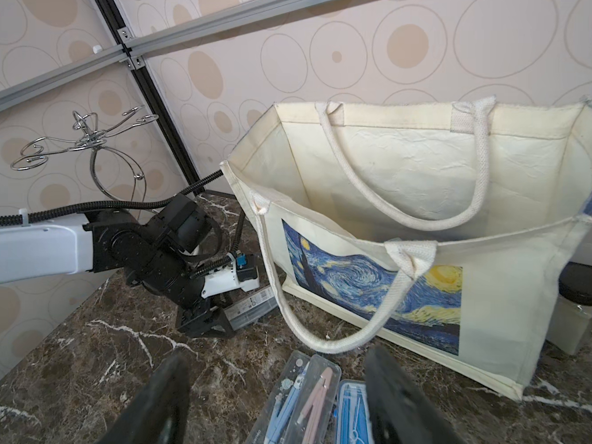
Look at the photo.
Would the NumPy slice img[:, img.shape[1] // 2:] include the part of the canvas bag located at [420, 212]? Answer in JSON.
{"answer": "yes"}
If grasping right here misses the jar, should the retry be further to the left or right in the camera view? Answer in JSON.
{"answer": "right"}
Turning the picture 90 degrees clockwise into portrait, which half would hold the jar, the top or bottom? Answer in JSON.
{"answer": "bottom"}
